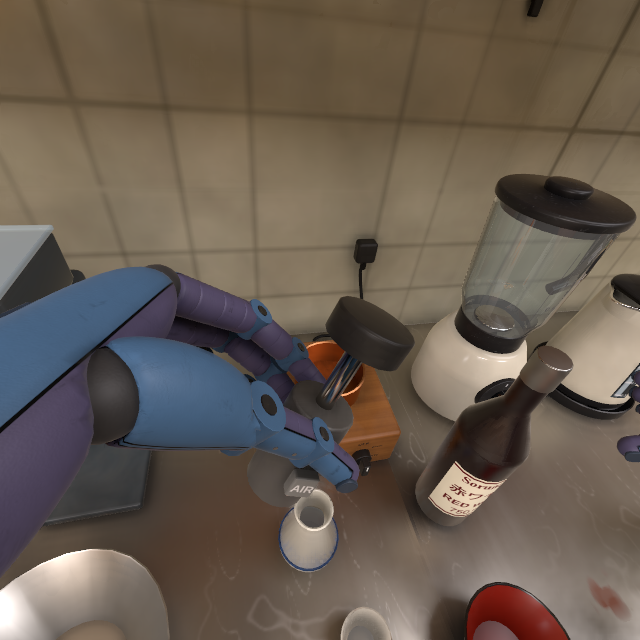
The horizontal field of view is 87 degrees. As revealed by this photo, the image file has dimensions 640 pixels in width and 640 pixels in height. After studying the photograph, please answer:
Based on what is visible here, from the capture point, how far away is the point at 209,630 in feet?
1.181

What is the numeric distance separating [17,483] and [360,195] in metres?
0.540

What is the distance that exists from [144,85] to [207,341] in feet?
1.256

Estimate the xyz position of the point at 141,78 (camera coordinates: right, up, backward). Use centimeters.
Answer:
(-20.2, 27.4, -38.4)

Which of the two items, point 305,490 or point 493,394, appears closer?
point 305,490

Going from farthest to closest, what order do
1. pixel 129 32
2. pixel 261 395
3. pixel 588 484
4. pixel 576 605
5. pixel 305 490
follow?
pixel 588 484
pixel 576 605
pixel 129 32
pixel 305 490
pixel 261 395

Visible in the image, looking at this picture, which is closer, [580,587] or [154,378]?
[154,378]

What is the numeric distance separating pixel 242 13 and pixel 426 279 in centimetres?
50.2

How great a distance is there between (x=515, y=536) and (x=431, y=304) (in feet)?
1.407

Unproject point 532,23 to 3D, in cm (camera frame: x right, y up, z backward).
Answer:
(26.9, 37.5, -42.8)

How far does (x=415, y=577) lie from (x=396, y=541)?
0.041 metres

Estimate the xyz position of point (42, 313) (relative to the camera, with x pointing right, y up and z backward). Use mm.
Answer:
(-62, 1, -76)

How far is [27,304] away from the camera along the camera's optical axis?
8.8cm

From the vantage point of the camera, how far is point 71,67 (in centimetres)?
36.6

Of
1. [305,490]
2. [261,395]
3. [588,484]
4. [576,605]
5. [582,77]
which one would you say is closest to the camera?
[261,395]

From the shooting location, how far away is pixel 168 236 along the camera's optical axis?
1.681 ft

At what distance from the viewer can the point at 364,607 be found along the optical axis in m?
0.354

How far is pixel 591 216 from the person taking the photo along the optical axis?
350 mm

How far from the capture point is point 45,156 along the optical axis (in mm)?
414

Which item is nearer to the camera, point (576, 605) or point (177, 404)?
point (177, 404)

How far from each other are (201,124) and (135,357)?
442mm

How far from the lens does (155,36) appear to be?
36.4 centimetres

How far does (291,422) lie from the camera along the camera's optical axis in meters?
0.133
